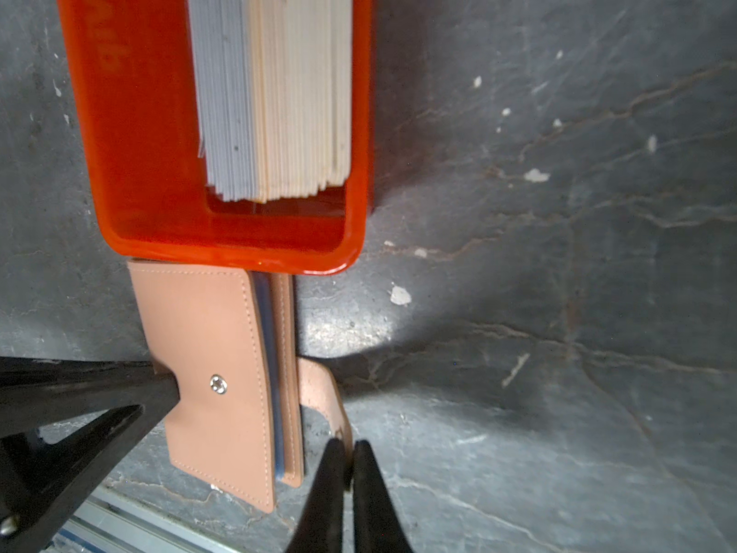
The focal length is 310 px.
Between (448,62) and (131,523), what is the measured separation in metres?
0.326

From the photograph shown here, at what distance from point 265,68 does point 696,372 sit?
0.457 feet

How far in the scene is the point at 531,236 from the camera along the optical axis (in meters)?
0.099

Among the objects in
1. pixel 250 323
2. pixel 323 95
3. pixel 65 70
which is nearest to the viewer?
pixel 323 95

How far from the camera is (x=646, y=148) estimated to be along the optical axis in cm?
8.7

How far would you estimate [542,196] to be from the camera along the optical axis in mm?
96

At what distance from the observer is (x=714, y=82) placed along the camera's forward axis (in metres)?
0.081

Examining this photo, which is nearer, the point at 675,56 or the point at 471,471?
the point at 675,56

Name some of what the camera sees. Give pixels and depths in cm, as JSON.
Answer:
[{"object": "credit cards", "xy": [279, 95], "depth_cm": 7.0}]

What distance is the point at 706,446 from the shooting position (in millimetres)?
98

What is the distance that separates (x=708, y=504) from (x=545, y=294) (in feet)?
0.250

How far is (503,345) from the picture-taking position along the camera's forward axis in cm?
10.9

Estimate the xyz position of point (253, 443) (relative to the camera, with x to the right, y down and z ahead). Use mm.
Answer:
(-50, 68, 130)

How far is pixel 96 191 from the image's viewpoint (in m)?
0.096

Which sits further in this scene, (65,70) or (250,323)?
(65,70)

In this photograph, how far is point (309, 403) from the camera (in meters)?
0.137

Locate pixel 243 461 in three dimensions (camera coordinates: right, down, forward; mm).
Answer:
(-56, 78, 135)
